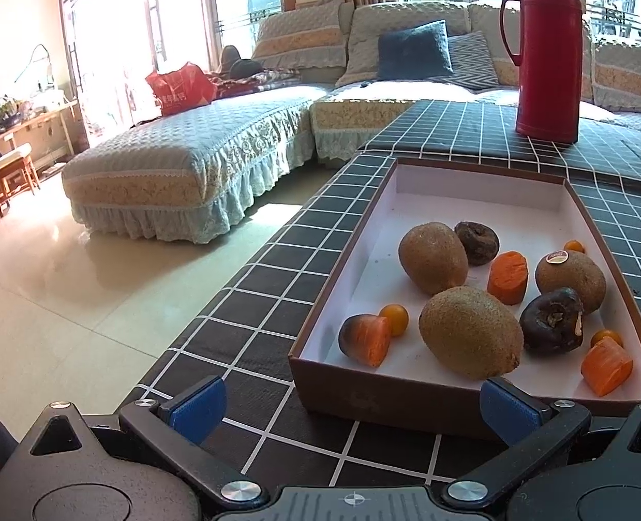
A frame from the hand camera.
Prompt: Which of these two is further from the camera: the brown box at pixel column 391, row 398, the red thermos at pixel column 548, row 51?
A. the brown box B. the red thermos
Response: B

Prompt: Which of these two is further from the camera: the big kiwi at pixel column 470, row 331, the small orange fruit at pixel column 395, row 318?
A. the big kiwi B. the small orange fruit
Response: B

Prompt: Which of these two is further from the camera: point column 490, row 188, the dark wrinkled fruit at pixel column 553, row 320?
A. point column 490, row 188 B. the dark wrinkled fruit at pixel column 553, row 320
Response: A

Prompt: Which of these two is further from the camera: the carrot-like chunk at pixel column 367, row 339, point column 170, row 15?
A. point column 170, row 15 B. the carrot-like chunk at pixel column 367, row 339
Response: A

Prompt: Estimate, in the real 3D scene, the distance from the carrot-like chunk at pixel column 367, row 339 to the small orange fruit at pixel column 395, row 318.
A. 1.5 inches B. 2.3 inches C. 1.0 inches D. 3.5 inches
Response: A

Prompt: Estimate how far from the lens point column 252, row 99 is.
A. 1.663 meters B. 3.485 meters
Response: A

